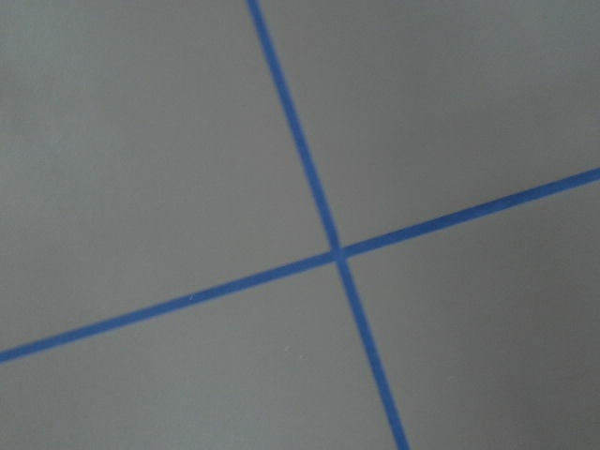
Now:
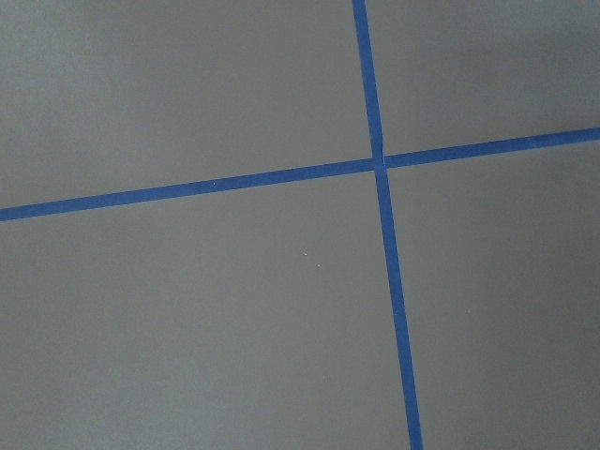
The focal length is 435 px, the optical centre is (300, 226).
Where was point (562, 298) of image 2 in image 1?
[535, 353]
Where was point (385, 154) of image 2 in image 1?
[342, 245]
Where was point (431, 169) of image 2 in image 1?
[388, 252]
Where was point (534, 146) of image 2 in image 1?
[481, 214]
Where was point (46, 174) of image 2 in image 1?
[39, 314]
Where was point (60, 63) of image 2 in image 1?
[36, 212]
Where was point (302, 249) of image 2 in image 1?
[281, 346]
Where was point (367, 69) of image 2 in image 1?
[312, 170]
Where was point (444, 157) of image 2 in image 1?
[398, 238]
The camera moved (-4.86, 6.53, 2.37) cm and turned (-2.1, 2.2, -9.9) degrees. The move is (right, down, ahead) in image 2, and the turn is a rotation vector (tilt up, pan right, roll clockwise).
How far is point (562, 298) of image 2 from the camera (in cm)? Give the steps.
Match in image 1: (535, 353)
Lens distortion: small
With the camera's turn undone = (535, 353) rotated by (2.1, -2.2, 9.9) degrees = (488, 370)
Disparity in x = 488 - 562 = -74 px
Pixels from centre = 488 - 300 = 188 px
Depth = (focal length * move right - pixels from centre * move ahead) / disparity = (435 * (-4.86) - 188 * 2.37) / (-74) = (-2114.1 - 445.56) / (-74) = -2559.66 / (-74) = 34.6 cm
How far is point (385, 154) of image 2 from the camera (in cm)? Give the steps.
Match in image 1: (342, 245)
Lens distortion: small
With the camera's turn undone = (342, 245) rotated by (2.1, -2.2, 9.9) degrees = (323, 235)
Disparity in y = 235 - 154 = 81 px
Pixels from centre = 235 - 226 = 9 px
Depth = (focal length * move down - pixels from centre * move ahead) / disparity = (435 * 6.53 - 9 * 2.37) / 81 = (2840.55 - 21.33) / 81 = 2819.22 / 81 = 34.8 cm
